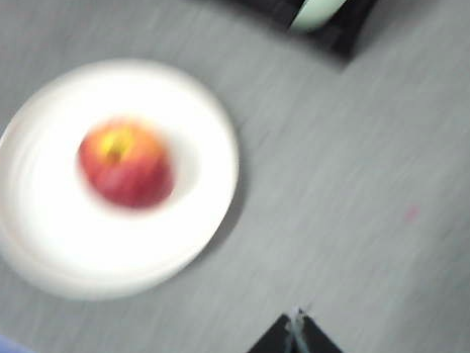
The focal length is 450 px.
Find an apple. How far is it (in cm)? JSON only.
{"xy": [123, 159], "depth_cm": 34.6}
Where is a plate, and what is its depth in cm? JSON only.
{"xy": [76, 245], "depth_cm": 38.4}
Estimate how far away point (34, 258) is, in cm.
36.9
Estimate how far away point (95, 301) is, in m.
0.378
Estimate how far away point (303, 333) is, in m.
0.115
